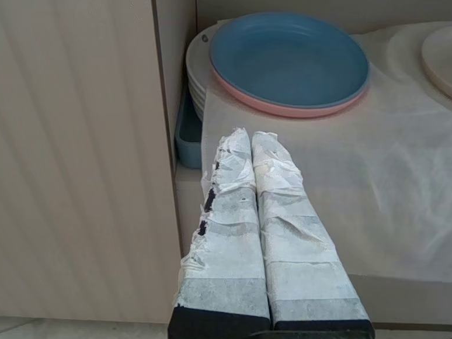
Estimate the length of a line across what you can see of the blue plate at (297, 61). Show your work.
Physical size ≈ 18.8 cm
Opposite edges: (211, 44), (367, 75)
Apparent size = √((367 - 211)² + (75 - 44)²) = 159 px
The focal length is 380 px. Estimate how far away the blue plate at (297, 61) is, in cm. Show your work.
Depth = focal length · physical size / apparent size = 380 · 18.8 / 159 = 44.9 cm
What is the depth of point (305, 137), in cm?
39.9
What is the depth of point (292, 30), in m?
0.512
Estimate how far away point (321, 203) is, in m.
0.425
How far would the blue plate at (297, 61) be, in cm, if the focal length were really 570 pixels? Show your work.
Depth = focal length · physical size / apparent size = 570 · 18.8 / 159 = 67.4 cm
